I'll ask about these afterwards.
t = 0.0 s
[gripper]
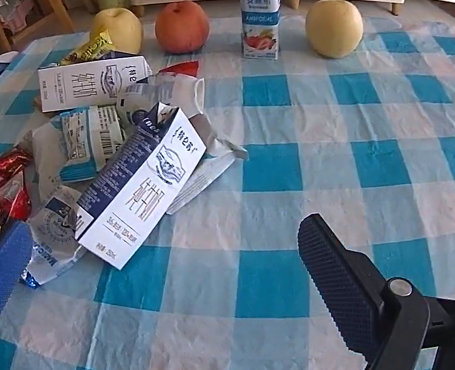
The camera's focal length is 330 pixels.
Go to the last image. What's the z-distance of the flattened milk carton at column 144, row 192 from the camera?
24.7cm
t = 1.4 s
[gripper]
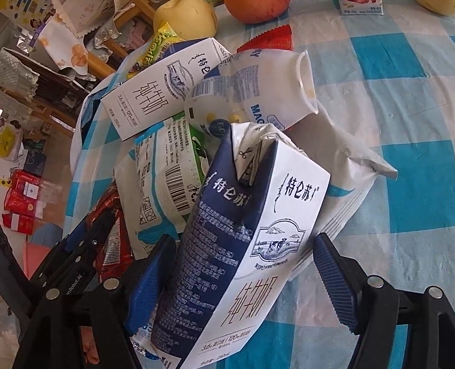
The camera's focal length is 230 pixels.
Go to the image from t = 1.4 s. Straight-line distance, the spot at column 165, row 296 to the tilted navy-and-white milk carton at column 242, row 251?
4.3cm
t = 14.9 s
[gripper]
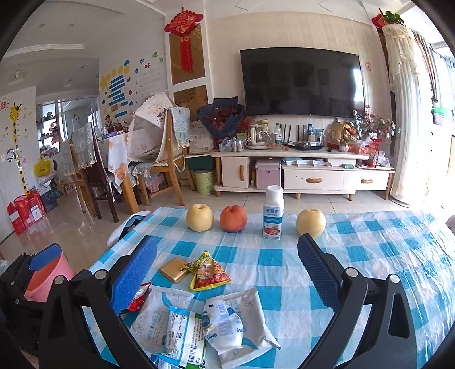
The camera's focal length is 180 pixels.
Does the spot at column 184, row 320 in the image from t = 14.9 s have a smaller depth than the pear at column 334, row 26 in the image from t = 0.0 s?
yes
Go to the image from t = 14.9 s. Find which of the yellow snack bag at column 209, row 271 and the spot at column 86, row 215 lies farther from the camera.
the spot at column 86, row 215
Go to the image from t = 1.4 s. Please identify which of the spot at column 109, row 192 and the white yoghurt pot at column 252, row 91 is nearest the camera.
the white yoghurt pot at column 252, row 91
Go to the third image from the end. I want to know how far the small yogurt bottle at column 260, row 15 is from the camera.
36.3cm
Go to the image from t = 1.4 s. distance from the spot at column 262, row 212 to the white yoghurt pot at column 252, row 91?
7.4cm
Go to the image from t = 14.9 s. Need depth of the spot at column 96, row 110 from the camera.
358.0cm
